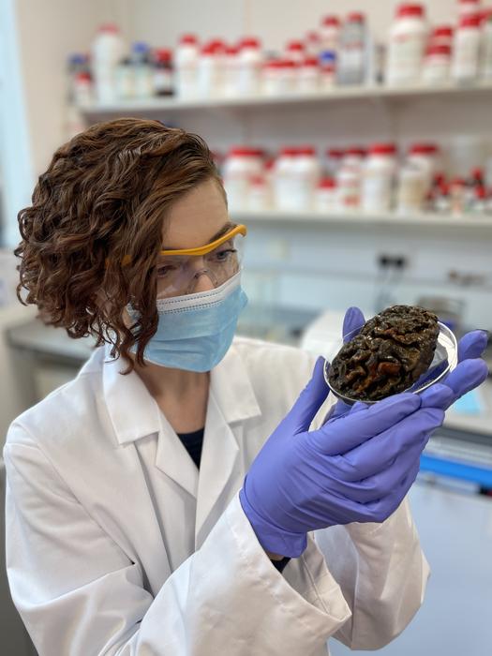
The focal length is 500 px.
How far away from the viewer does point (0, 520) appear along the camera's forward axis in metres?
1.10

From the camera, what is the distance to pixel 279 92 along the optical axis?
6.70 ft

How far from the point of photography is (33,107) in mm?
2449

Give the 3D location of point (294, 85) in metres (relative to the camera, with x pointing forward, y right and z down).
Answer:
(2.04, 0.20, -0.98)

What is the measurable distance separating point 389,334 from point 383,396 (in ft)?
0.30

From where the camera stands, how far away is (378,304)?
2.33m

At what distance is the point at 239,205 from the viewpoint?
7.38ft

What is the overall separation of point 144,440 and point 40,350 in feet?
5.34

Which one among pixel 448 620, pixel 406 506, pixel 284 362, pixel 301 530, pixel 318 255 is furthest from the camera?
pixel 318 255

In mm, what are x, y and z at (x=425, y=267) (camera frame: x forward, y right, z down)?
(2285, 814, -274)

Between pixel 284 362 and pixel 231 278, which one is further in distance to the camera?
pixel 284 362

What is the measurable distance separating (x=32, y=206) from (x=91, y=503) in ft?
1.62

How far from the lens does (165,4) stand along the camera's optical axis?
8.38 feet

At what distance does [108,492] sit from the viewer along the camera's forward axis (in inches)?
33.2

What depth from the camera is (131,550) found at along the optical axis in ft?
2.79

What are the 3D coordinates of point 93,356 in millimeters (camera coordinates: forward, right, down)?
(1005, -304, 57)

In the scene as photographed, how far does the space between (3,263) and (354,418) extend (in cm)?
214

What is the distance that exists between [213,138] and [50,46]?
0.90 m

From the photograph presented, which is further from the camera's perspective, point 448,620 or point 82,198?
point 448,620

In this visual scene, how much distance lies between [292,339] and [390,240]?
65 cm

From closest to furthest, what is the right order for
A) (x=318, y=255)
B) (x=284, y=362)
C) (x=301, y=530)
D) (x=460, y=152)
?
(x=301, y=530) < (x=284, y=362) < (x=460, y=152) < (x=318, y=255)

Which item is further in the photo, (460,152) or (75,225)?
(460,152)

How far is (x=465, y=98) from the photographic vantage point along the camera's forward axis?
6.70 ft
